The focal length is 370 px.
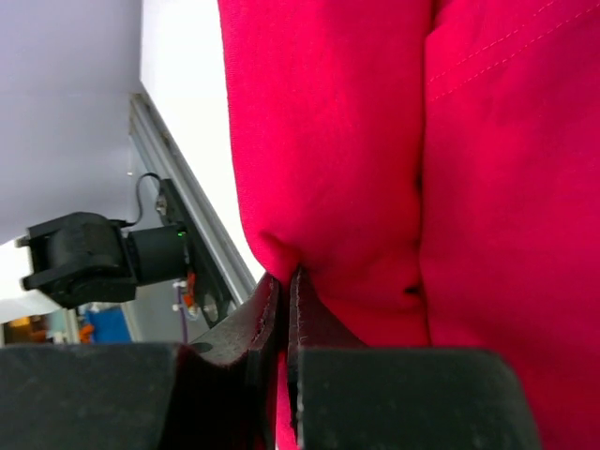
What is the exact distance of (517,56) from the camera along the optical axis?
123 millimetres

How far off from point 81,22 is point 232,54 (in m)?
0.480

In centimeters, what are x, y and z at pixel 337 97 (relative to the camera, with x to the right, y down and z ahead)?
(1.2, -4.6, 13.0)

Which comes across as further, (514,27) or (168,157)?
(168,157)

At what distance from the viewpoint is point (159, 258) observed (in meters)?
0.394

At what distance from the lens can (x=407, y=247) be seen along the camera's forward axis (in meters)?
0.158

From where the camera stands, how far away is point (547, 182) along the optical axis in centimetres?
12.2

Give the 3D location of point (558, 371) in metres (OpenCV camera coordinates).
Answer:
(0.089, 0.050, 0.127)

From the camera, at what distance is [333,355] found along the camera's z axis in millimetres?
34

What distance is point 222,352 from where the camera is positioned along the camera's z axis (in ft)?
0.226

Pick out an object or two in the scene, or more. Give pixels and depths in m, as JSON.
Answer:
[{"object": "red cloth", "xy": [282, 258], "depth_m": 0.132}]

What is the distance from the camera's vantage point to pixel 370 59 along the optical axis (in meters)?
0.135

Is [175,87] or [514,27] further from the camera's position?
[175,87]

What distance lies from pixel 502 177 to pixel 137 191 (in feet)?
1.993

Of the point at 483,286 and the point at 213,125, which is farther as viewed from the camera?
the point at 213,125

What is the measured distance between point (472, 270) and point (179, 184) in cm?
37.1

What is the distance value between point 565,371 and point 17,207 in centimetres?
74.1

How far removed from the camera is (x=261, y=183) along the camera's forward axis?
132mm
